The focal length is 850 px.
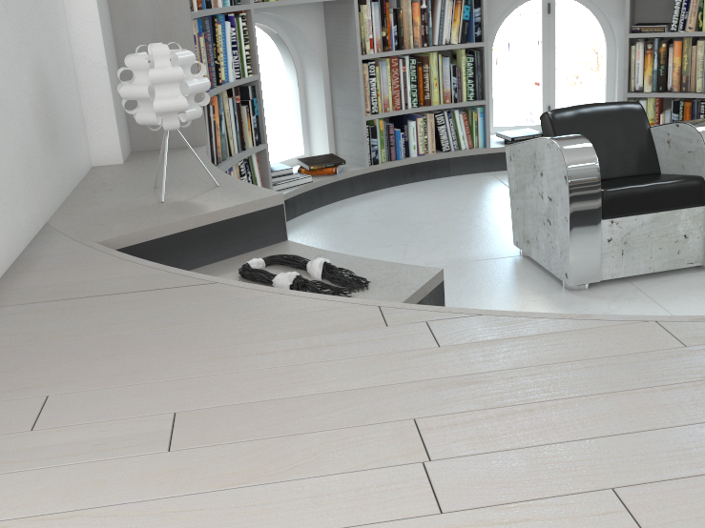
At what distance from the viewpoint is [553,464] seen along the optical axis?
1244 millimetres

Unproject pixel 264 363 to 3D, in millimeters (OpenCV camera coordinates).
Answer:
(-170, 194, 1651)

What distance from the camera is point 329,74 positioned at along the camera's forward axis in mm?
5681

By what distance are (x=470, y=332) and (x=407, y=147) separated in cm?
419

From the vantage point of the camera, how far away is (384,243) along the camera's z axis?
459cm

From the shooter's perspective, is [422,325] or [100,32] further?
[100,32]

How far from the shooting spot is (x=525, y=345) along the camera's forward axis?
1.64 m

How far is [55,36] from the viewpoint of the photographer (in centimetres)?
322

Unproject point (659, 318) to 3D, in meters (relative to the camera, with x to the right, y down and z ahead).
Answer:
(0.62, 0.11, 1.70)

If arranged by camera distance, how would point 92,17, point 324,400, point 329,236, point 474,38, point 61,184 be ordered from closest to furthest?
point 324,400
point 61,184
point 92,17
point 329,236
point 474,38

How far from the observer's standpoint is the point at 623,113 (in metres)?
4.11

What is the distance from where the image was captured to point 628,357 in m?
1.55

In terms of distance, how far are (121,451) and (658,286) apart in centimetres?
290

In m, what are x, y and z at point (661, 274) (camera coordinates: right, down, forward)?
(1.42, 0.05, 3.84)

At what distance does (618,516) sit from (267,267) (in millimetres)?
1766

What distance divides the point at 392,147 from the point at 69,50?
269 centimetres

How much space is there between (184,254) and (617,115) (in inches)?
94.3

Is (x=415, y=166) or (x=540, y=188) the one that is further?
(x=415, y=166)

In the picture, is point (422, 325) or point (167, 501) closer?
point (167, 501)

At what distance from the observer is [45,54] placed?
303 centimetres

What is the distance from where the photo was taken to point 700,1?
5295mm

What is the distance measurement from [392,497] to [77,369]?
0.79 metres

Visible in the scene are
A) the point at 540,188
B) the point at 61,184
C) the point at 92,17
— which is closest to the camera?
the point at 61,184
